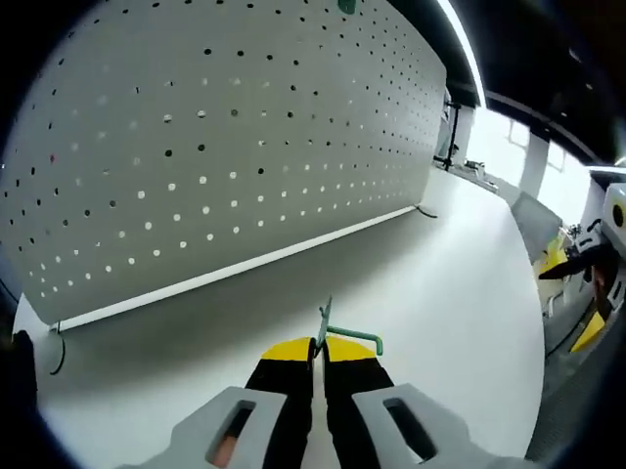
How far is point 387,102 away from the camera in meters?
0.22

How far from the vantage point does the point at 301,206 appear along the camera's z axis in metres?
0.22

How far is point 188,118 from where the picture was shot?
4.19 inches

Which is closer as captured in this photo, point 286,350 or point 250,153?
point 286,350

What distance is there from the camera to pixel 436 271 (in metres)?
0.25

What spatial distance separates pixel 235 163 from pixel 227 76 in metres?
0.07

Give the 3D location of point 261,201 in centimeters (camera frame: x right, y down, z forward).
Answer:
(-4.9, -3.6, 18.5)

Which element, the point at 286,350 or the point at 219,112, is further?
the point at 219,112

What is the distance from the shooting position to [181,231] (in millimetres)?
145

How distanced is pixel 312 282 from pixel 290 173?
4.35 inches

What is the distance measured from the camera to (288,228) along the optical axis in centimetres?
22.2

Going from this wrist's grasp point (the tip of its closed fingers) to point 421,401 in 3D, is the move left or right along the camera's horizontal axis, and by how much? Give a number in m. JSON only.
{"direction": "right", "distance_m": 0.036}

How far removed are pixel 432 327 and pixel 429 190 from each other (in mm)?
643

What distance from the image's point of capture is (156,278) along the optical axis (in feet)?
0.47

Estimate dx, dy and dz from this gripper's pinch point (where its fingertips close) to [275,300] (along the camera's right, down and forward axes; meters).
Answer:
(-0.034, 0.004, 0.058)

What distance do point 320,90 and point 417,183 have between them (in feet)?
1.05

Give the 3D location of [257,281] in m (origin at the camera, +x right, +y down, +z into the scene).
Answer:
(-0.057, 0.041, 0.199)

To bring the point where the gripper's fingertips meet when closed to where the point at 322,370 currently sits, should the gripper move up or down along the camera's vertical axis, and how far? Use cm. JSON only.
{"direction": "down", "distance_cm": 4.3}

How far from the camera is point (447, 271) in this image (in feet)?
0.82

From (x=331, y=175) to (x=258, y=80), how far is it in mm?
132

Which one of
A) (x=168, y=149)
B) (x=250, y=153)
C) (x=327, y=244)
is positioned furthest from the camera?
(x=327, y=244)

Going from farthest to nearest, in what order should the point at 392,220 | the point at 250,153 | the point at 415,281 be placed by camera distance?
the point at 392,220
the point at 415,281
the point at 250,153

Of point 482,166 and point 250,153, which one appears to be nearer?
point 250,153

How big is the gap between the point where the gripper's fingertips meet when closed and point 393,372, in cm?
8.3

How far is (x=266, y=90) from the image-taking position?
131mm

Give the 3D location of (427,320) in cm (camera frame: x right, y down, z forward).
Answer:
(11.3, 8.0, 17.4)

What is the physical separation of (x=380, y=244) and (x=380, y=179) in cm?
9.9
